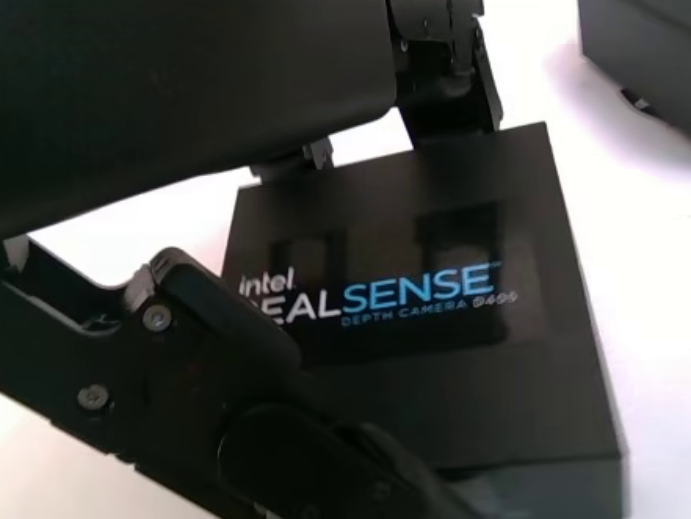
Q1. So how far away from us is the point at column 600, row 79 in this picture (cm)?
A1. 22.8

Q2. So how far away from us is the point at column 674, row 311 in this picture (cm)?
A2. 16.2

Q3. So how far away from us is the point at column 672, row 80 in this picture (cm)?
A3. 18.7

Q4. So how far away from us is the point at column 615, row 350 in this picture (cm)?
A4. 15.9

Q5. So how far away from us is the point at column 668, row 16 in this picture (cm)?
A5. 17.8

Q6. So how far away from us is the point at column 655, row 339 in this picture (cm)?
A6. 15.8

Q7. Estimate depth: the point at column 593, row 19. Give it in cm.
A7. 21.3

Q8. I need the actual distance from the point at column 672, row 80 to the point at column 655, row 339, not the on-screen one. Give it in cm.
A8. 8.4

